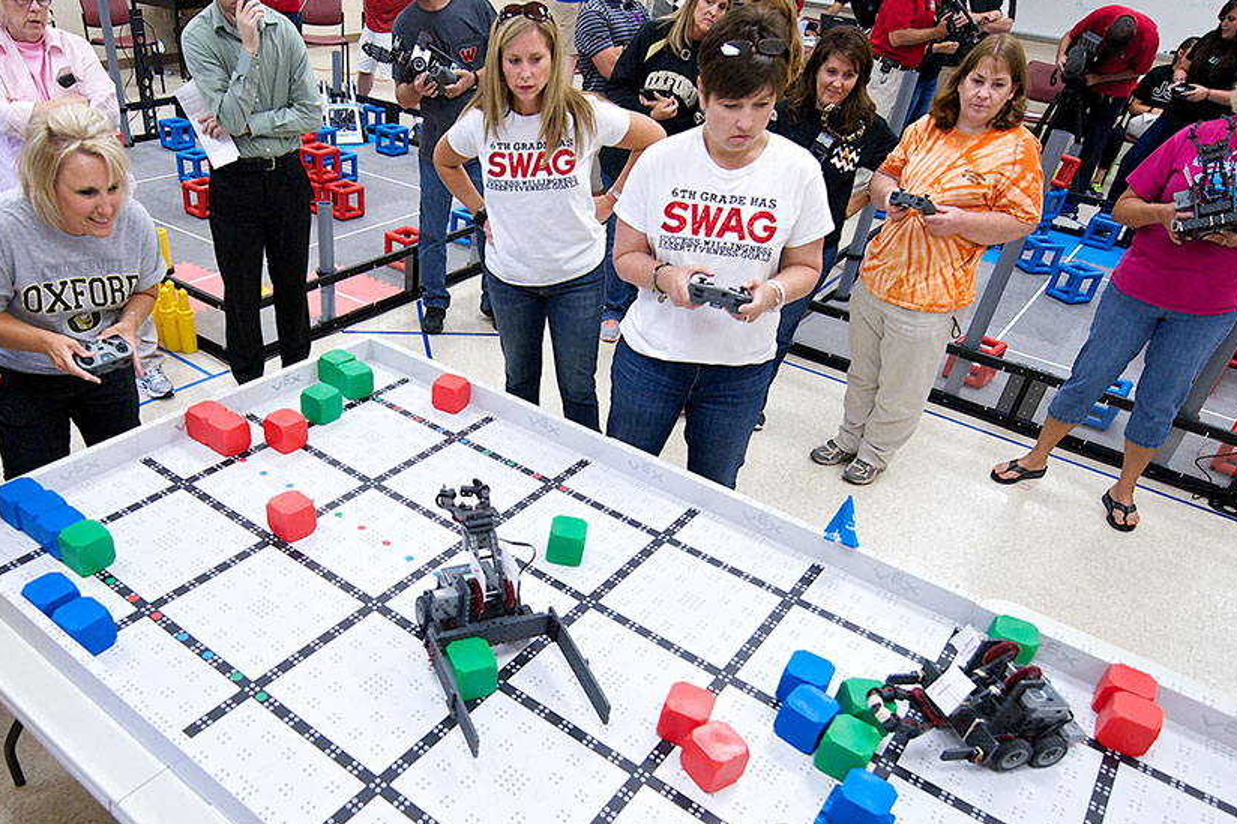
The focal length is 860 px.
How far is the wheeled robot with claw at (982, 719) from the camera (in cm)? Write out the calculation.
Opposite edges: (868, 707), (1071, 709)
Actual size: about 29.3 cm
Apparent size = sqrt((1071 - 868)^2 + (709 - 707)^2) = 203 px
Depth = focal length * actual size / apparent size = 860 * 29.3 / 203 = 124.1 cm
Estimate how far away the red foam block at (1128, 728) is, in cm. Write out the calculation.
Opposite edges: (1098, 713), (1158, 737)
Actual size: about 9.6 cm
Apparent size = sqrt((1158 - 1098)^2 + (737 - 713)^2) = 65 px
Depth = focal length * actual size / apparent size = 860 * 9.6 / 65 = 127.0 cm
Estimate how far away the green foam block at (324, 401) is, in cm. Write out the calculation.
Opposite edges: (300, 403), (343, 403)
Actual size: about 9.3 cm
Apparent size = 343 - 300 = 43 px
Depth = focal length * actual size / apparent size = 860 * 9.3 / 43 = 186.0 cm
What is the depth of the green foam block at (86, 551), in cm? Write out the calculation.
Opposite edges: (58, 547), (115, 547)
Actual size: about 9.4 cm
Apparent size = 115 - 58 = 57 px
Depth = focal length * actual size / apparent size = 860 * 9.4 / 57 = 141.8 cm
